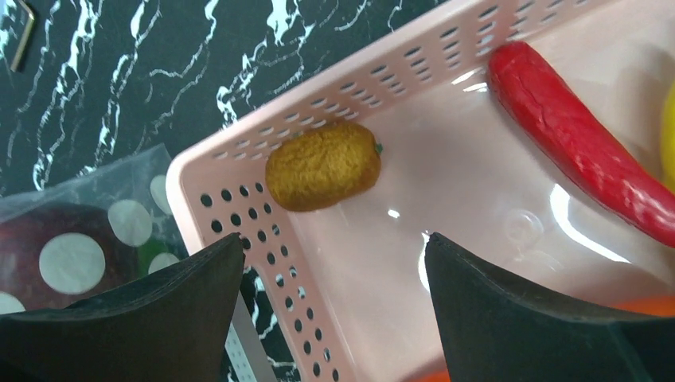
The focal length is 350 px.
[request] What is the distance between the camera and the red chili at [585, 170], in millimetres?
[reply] Around 147 millimetres.
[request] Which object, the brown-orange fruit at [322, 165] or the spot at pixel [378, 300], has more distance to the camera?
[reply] The spot at pixel [378, 300].
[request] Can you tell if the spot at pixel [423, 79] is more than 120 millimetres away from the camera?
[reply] yep
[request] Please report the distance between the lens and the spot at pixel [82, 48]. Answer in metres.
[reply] 0.291 metres, roughly.
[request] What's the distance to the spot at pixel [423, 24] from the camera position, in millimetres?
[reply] 124 millimetres.
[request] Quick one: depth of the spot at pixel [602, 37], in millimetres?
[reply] Maybe 167 millimetres.
